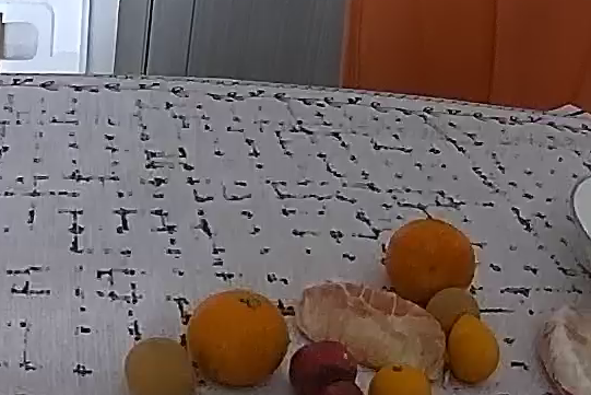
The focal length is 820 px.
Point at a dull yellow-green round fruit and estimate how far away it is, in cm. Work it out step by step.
Pixel: (160, 370)
Edges: (125, 375), (194, 375)
Apparent size = 194 - 125 = 69 px
Real size ~ 2.6 cm
Depth = focal length * real size / apparent size = 820 * 2.6 / 69 = 30.9 cm
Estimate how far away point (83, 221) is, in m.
0.411
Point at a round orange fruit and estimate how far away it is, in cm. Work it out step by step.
Pixel: (238, 336)
Edges: (187, 338), (288, 338)
Apparent size = 288 - 187 = 101 px
Real size ~ 4.0 cm
Depth = focal length * real size / apparent size = 820 * 4.0 / 101 = 32.5 cm
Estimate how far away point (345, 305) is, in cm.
34.7
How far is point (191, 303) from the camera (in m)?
0.356
